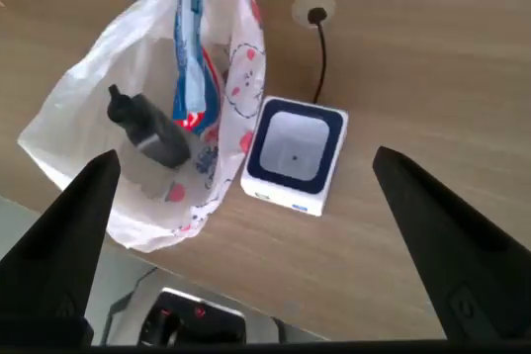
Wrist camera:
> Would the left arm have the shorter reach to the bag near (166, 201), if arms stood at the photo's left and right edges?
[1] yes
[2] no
1
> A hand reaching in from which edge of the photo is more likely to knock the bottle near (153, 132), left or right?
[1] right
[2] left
2
